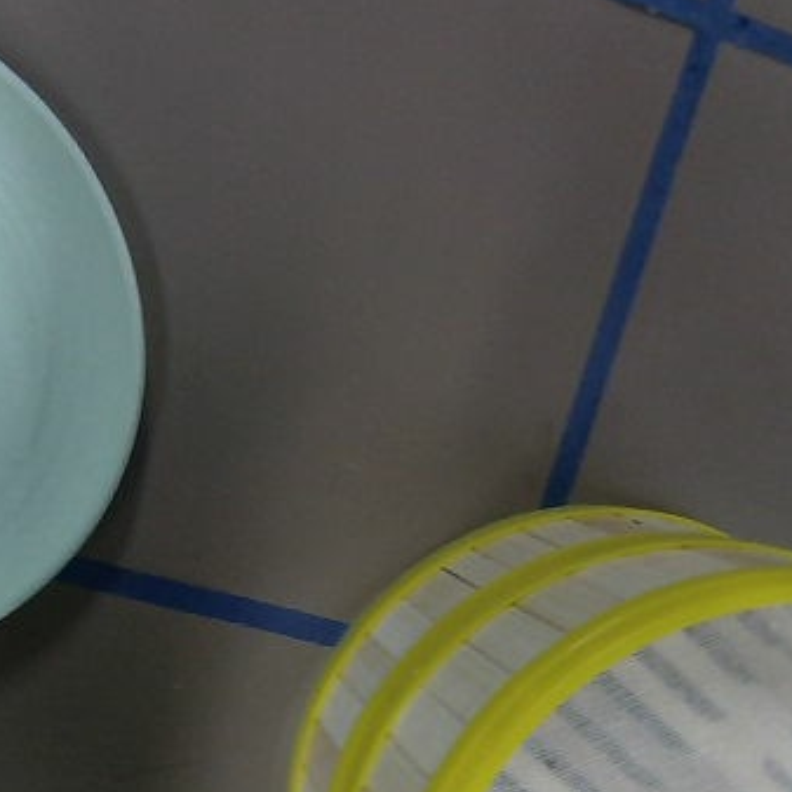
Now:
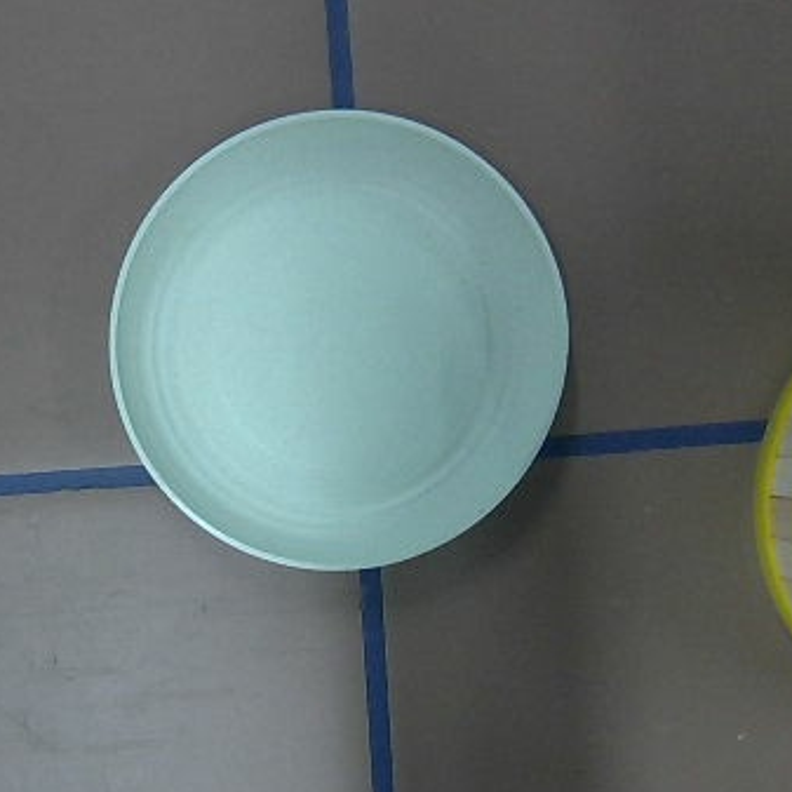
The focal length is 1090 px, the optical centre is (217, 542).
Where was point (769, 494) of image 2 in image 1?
[316, 717]
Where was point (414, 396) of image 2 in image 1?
out of view
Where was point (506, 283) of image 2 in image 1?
[86, 344]
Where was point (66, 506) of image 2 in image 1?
out of view
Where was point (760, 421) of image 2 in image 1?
[341, 624]
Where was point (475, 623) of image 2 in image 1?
out of view
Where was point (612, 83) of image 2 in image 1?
[309, 135]
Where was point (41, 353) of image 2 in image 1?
out of view
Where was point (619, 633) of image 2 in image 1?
out of view
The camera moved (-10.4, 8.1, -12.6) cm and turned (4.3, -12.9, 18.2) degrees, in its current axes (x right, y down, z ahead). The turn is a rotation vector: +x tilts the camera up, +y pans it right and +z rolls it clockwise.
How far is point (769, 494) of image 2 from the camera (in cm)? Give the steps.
Match in image 1: (316, 717)
Lens distortion: small
With the camera's turn undone = (316, 717) rotated by (-4.3, 12.9, -18.2) degrees = (640, 730)
Parallax in y = 730 − 494 = 236 px
Pixels from centre = 730 − 542 = 188 px
Depth = (focal length × move down − pixels from centre × move ahead) ÷ parallax = (1090 × 8.1 − 188 × (-12.6)) ÷ 236 = (8829 − (-2368.8)) ÷ 236 = 11197.8 ÷ 236 = 47.4 cm
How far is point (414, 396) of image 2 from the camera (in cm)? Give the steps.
Match in image 1: out of view, so can't triangulate
Depth by eye ≈ 49.6 cm
